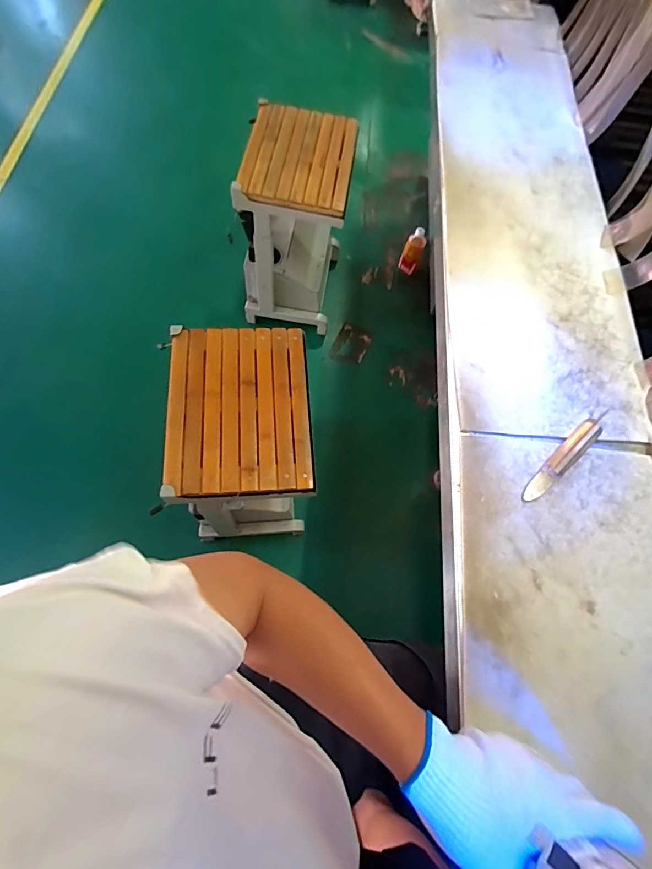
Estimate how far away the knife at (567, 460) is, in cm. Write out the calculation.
Edges: (607, 411), (522, 501)
Physical span across the line of sight ≈ 17.1 cm
Span in pixels = √((607 - 522)² + (501 - 411)²) = 124 px
Focal length ≈ 430 px
Depth = focal length · physical span / span in pixels = 430 · 17.1 / 124 = 59.3 cm
